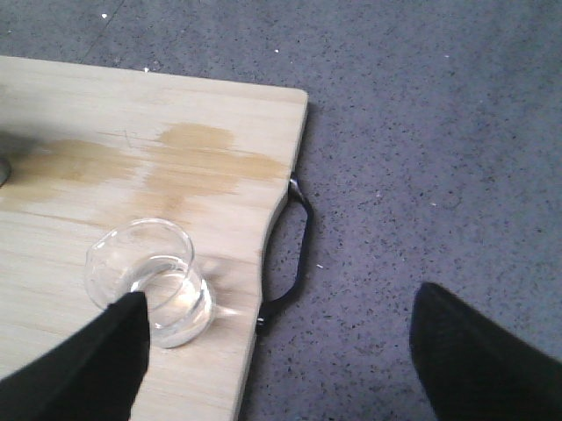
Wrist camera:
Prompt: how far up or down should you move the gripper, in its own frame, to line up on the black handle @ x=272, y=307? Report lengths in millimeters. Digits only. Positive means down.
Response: 74

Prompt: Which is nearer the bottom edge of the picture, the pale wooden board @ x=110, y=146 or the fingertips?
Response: the fingertips

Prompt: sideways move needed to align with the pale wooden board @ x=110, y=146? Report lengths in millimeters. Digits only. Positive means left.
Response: 124

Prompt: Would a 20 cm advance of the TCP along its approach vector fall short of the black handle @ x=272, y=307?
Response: no

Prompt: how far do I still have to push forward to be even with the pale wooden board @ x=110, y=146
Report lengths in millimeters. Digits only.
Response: 211

